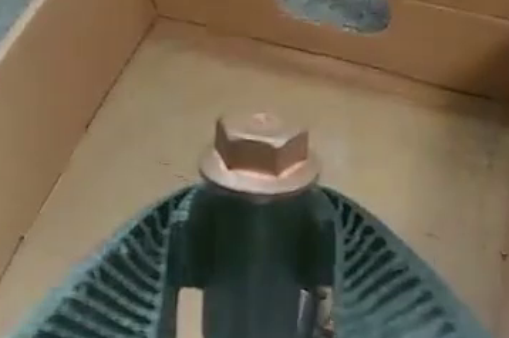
> Relative position in the image: is the copper bolt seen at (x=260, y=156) right or left of the box seen at (x=444, y=117)?
Left
> Is the measured width of the copper bolt above 0.8 centimetres?
Yes
> The copper bolt is the target. Does the box seen at (x=444, y=117) need to go farther from the camera or closer to it to reach it? Answer with one word.
Closer
